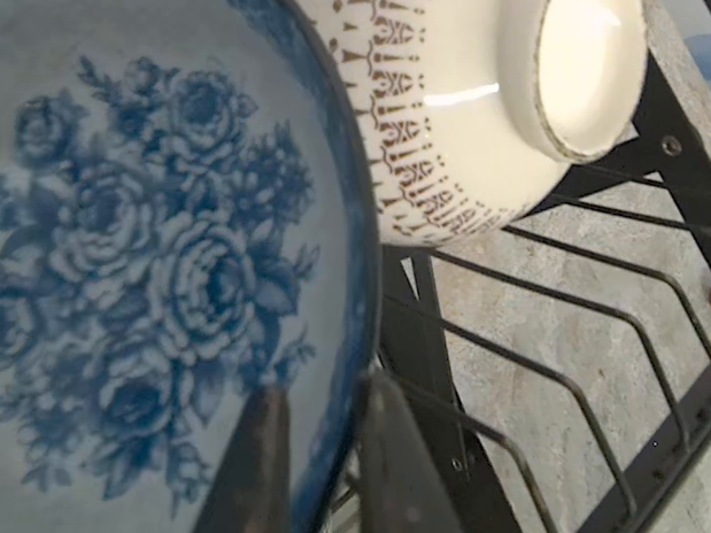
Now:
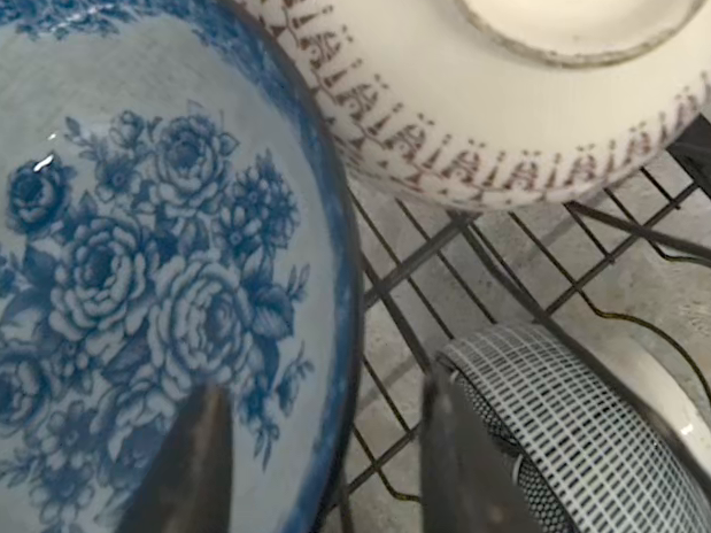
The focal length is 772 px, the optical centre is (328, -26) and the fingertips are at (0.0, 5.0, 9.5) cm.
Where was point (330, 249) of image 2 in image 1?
[347, 238]
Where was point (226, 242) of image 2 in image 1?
[236, 206]
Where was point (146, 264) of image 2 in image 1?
[152, 216]
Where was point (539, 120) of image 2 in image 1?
[504, 184]
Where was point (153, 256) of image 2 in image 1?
[159, 208]
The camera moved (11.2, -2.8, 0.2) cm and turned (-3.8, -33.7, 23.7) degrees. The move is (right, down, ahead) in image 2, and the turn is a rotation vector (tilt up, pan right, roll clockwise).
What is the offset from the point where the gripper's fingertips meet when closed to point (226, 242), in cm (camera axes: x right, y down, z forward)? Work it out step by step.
In image 1: (236, 206)
Lens distortion: small
With the camera's turn undone = (236, 206) rotated by (3.8, 33.7, -23.7) degrees = (814, 98)
Shift in x = 814 - 226 = 588 px
Pixels from centre = 814 - 328 = 486 px
Depth = (focal length × move right - pixels from centre × move ahead) / shift = (772 × 11.2 - 486 × 0.2) / 588 = (8646.4 - 97.2) / 588 = 8549.2 / 588 = 14.5 cm
Right of the camera ≈ -1.9 cm
Down from the camera ≈ 4.7 cm
Offset = (right, down, depth) - fingertips = (-1.9, 4.7, 14.5) - (0.0, 5.0, 9.5) = (-1.9, -0.3, 5.0) cm
Would the fingertips close on that exact spot? no
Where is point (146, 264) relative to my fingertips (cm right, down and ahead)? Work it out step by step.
In image 1: (152, 216)
Lens distortion: small
With the camera's turn undone = (152, 216) rotated by (3.8, 33.7, -23.7) degrees = (721, 132)
Shift in x = 721 - 146 = 575 px
Pixels from centre = 721 - 328 = 393 px
Depth = (focal length × move right - pixels from centre × move ahead) / shift = (772 × 11.2 - 393 × 0.2) / 575 = (8646.4 - 78.6) / 575 = 8567.8 / 575 = 14.9 cm
Right of the camera ≈ -3.5 cm
Down from the camera ≈ 5.2 cm
Offset = (right, down, depth) - fingertips = (-3.5, 5.2, 14.9) - (0.0, 5.0, 9.5) = (-3.5, 0.2, 5.4) cm
Would the fingertips close on that exact spot? no
